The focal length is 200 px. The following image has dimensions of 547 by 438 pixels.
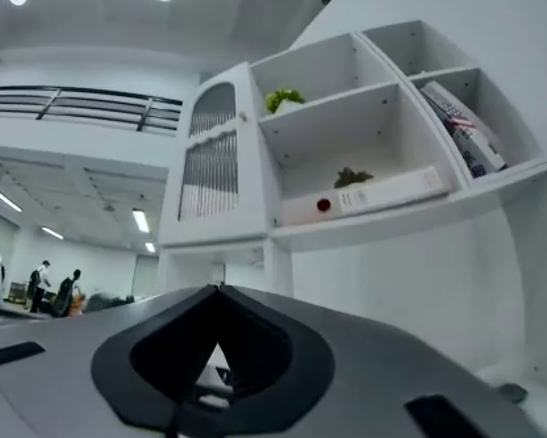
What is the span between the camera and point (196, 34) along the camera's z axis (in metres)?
2.532

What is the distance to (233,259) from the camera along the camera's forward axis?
1.806 ft

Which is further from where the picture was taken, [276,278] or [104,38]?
[104,38]

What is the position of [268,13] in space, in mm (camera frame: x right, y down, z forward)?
(171, -3757, 2613)

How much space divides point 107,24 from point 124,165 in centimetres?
322.0

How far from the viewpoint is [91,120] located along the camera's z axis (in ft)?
5.561

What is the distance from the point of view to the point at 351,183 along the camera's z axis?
0.485 meters

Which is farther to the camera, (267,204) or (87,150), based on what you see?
(87,150)

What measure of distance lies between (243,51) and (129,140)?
3.113 metres

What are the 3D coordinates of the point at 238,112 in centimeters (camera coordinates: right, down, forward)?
(-9.2, -31.3, 52.7)

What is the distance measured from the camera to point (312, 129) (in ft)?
1.816

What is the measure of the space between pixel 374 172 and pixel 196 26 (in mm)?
4067

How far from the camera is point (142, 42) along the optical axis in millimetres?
2249

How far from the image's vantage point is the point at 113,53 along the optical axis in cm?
204.4

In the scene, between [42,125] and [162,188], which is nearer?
[42,125]

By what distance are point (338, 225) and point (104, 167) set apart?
245.9 centimetres

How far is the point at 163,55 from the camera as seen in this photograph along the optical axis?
8.206 ft
